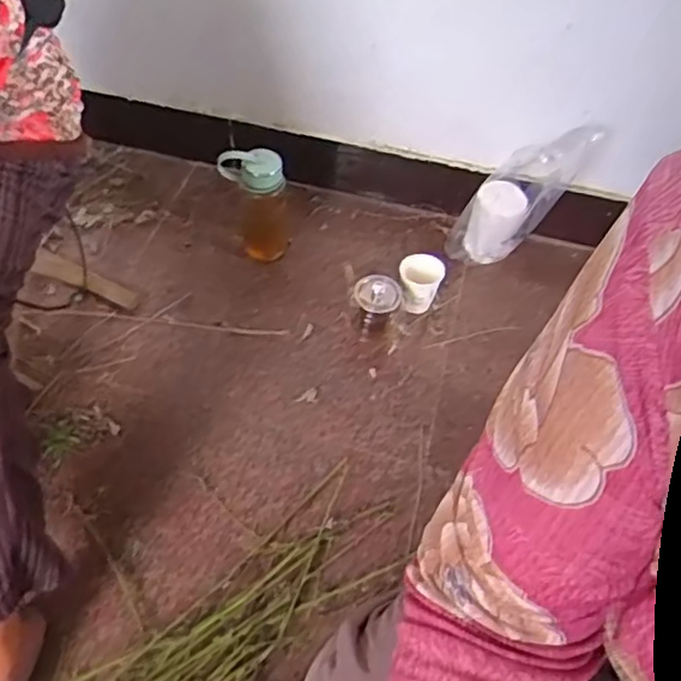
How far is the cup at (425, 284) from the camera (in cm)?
114.1
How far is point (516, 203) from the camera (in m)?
1.075
